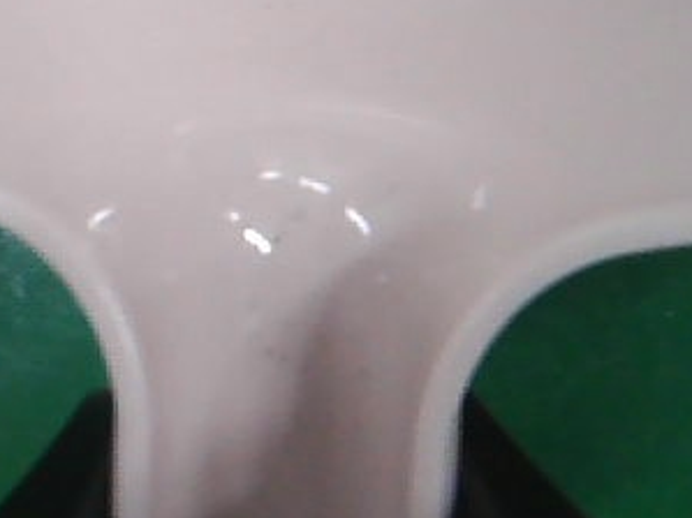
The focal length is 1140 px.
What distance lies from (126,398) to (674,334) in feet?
0.314

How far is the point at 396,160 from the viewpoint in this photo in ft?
0.377

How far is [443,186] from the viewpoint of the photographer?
11.3cm

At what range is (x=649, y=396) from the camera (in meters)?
0.176

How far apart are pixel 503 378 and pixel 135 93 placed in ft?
0.307

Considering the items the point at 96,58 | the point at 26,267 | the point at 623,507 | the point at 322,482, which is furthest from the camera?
the point at 623,507

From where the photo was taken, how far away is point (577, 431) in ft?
0.612

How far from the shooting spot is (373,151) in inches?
4.54

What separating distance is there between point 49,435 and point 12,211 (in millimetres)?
96

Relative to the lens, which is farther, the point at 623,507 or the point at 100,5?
the point at 623,507

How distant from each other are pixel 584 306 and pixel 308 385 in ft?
0.249

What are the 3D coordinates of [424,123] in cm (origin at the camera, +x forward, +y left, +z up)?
(11.8, -0.8, 1.4)

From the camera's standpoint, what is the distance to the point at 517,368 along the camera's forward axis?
0.187 m

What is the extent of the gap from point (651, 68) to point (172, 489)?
2.49 inches

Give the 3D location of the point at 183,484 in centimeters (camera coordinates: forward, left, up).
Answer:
(9.6, 1.4, -1.9)

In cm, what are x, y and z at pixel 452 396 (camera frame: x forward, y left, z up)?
(10.1, -0.9, -1.2)

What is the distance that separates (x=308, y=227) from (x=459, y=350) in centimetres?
1.9

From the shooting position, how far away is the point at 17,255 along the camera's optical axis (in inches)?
6.36

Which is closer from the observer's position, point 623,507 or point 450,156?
point 450,156

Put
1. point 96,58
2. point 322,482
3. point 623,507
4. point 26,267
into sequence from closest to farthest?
point 322,482, point 96,58, point 26,267, point 623,507

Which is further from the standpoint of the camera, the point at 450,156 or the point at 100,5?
the point at 100,5

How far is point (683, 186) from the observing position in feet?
0.371

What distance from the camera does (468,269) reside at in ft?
0.343
